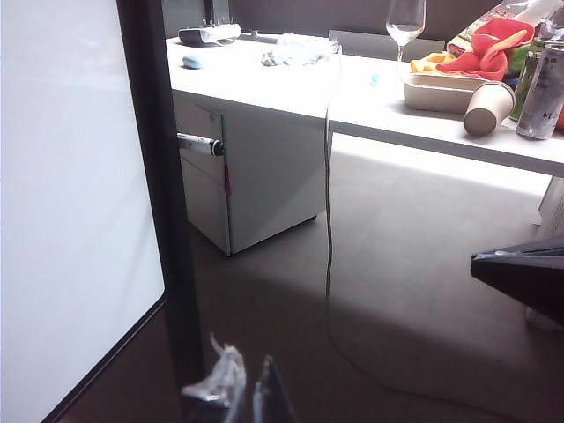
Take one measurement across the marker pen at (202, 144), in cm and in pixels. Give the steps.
Actual span: about 4.9 cm
Endpoints: (178, 140), (224, 149)
Span in pixels = sqrt((224 - 178)^2 + (149 - 140)^2) = 47 px
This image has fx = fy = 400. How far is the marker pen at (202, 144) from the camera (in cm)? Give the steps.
Distance from the camera = focal length * actual span / span in pixels = 400 * 4.9 / 47 = 41.7 cm
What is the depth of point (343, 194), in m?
2.014
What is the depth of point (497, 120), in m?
0.707
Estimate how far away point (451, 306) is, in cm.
137.1
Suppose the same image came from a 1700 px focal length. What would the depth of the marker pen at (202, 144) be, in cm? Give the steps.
Distance from the camera = focal length * actual span / span in pixels = 1700 * 4.9 / 47 = 177.2 cm
